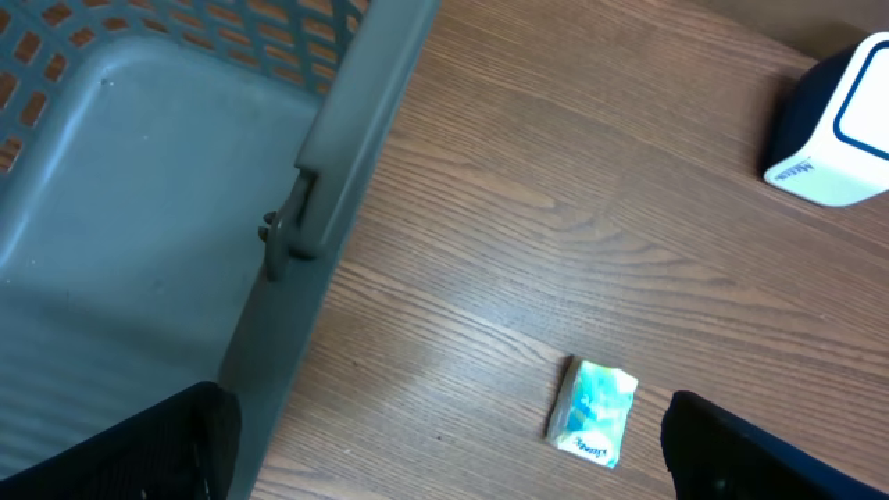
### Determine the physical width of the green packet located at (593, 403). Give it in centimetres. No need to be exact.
5

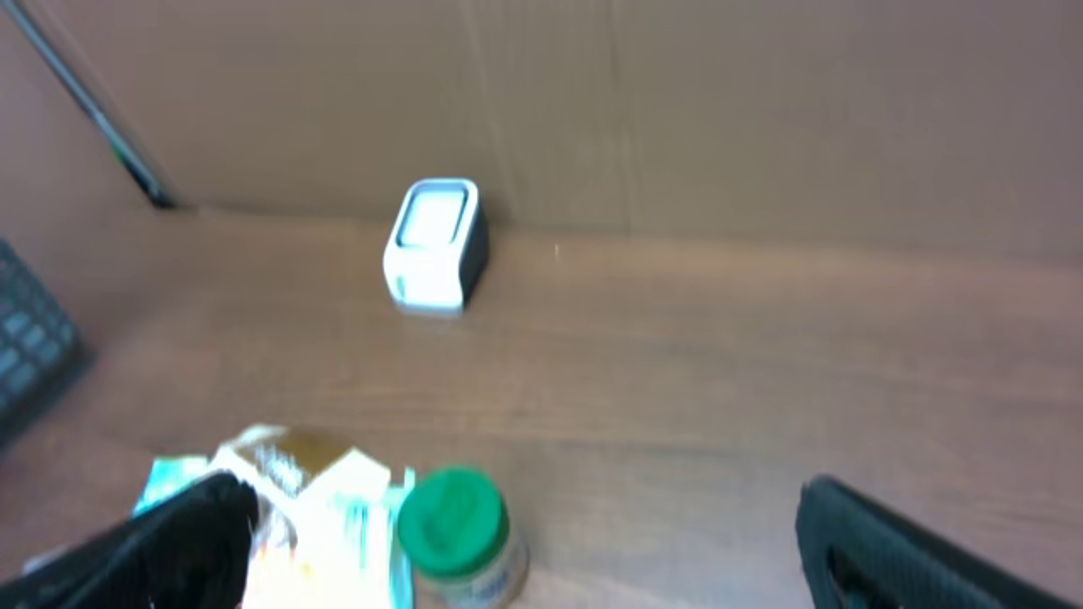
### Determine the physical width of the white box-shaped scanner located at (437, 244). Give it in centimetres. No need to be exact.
11

